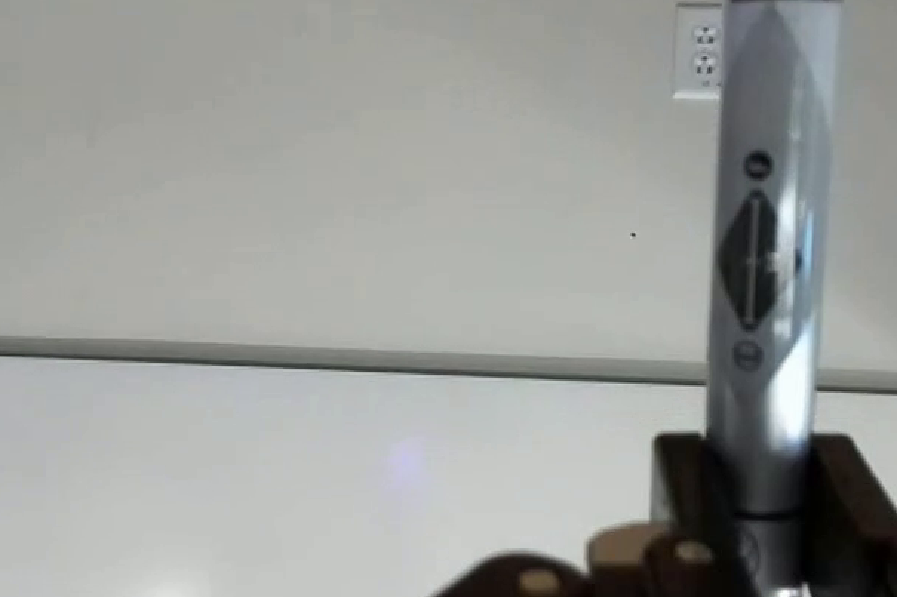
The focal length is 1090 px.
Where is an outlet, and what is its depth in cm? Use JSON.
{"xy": [699, 17], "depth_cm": 125.9}
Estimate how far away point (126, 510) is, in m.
1.27
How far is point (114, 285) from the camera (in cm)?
129.6
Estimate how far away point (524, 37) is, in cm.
126.9
